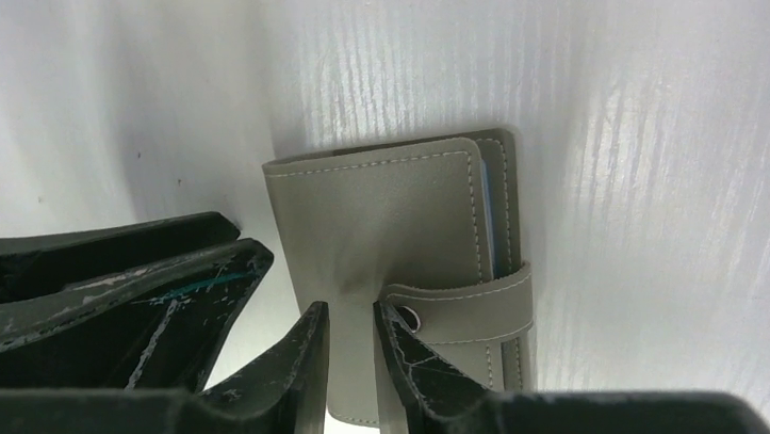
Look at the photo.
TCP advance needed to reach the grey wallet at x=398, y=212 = 2.0 centimetres
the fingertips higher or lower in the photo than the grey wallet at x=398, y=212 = lower
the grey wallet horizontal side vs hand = right
